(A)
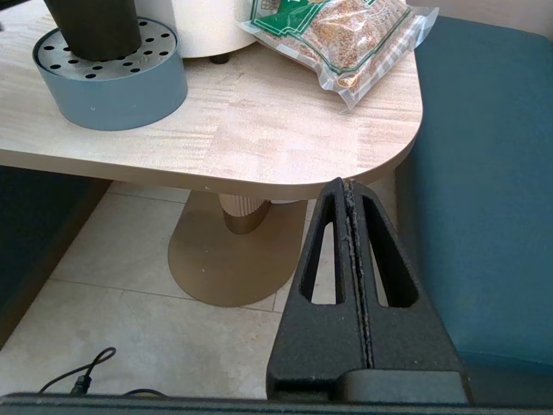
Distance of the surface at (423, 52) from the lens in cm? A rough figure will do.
Around 107 cm
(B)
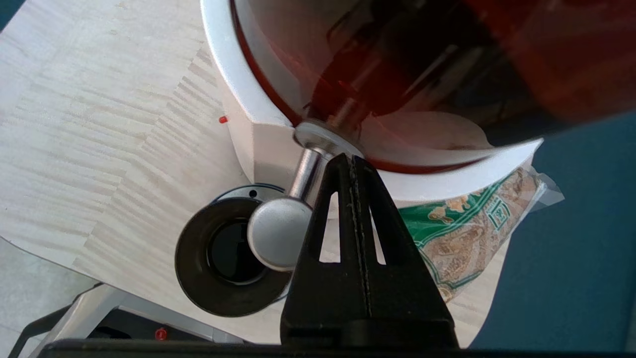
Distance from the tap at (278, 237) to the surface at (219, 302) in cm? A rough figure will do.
Around 12 cm
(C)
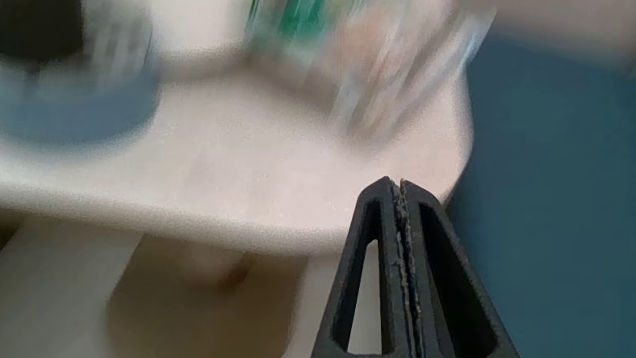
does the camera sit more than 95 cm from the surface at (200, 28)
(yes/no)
No
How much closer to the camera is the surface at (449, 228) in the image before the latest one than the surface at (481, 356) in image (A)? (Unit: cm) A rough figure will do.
19 cm
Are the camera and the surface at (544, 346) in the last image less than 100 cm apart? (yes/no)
Yes
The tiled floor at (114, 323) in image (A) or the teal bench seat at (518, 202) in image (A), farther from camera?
The tiled floor
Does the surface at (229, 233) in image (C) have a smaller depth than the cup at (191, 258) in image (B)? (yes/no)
No
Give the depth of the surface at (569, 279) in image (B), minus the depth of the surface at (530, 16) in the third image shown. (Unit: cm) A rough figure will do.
-27 cm
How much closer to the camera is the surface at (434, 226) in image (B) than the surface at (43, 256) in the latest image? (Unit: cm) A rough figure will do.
83 cm
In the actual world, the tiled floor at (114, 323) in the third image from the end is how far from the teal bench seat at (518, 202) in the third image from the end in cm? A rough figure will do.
Around 99 cm
